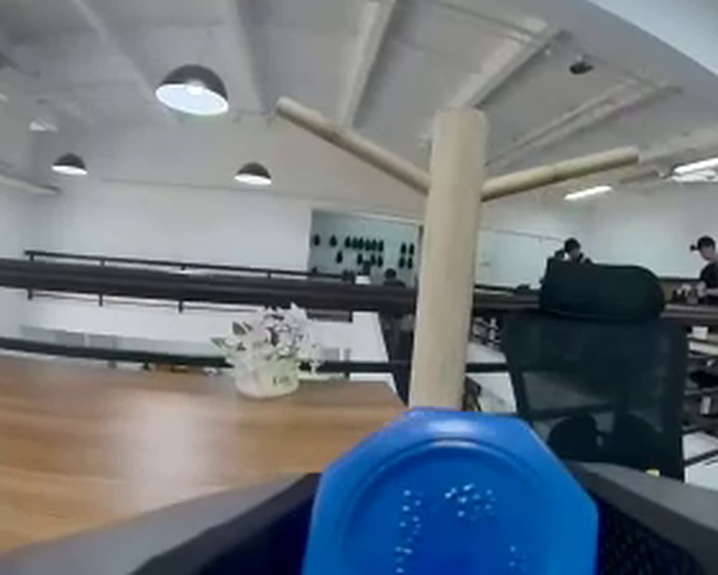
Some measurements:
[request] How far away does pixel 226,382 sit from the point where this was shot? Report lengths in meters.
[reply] 0.85
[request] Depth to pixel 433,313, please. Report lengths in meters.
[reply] 0.13
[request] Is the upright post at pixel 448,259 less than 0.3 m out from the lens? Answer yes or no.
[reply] Yes
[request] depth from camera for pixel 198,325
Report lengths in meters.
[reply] 6.41
